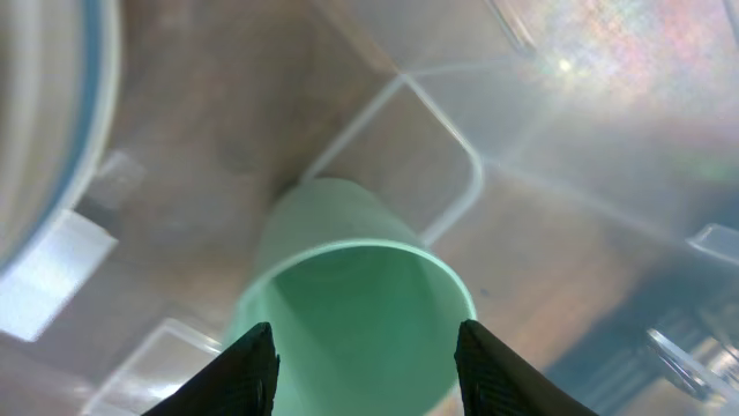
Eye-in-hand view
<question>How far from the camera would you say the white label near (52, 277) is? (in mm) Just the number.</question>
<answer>173</answer>
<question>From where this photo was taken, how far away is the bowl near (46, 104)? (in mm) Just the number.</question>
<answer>147</answer>
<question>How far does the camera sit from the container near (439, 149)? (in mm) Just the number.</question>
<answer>193</answer>
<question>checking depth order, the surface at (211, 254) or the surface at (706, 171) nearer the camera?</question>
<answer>surface at (211, 254)</answer>
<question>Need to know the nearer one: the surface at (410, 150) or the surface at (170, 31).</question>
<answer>surface at (170, 31)</answer>
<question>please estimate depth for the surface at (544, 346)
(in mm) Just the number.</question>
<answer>270</answer>
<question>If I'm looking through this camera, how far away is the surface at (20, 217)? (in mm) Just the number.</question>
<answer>161</answer>
